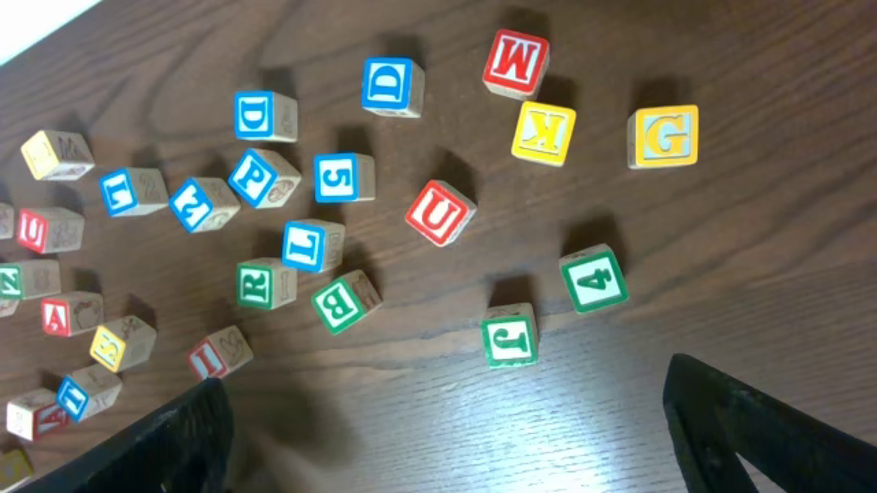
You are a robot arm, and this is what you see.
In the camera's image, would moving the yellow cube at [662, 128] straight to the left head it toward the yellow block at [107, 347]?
yes
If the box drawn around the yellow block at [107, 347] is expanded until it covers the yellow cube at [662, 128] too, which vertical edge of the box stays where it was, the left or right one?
left
